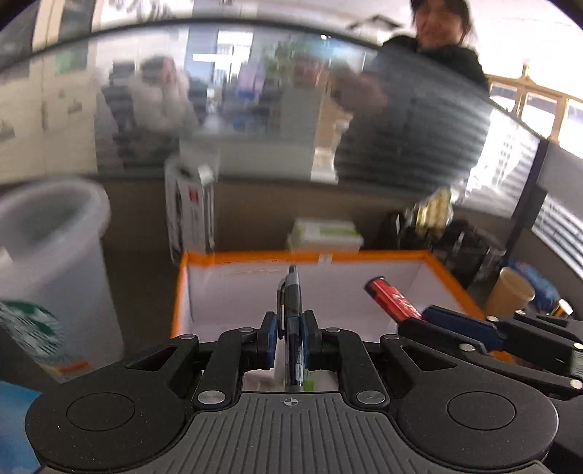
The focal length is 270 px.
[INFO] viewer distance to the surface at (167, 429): 4.5 centimeters.
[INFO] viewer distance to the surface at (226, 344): 8.8 centimeters.
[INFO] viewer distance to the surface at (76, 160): 29.3 centimeters.
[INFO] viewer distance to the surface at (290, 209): 39.2 centimeters.
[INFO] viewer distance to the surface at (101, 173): 31.4 centimeters.
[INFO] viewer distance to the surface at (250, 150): 34.2 centimeters.
